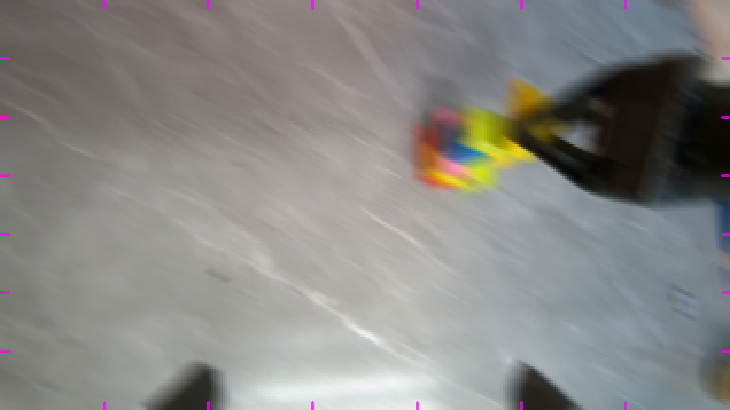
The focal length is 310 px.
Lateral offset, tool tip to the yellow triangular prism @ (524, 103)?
Approximately 13.1 cm to the right.
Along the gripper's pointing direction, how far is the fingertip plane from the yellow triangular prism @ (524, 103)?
Still 19.3 cm.
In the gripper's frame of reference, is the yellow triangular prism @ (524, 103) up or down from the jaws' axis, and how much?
Shift 4.8 cm up to line up.
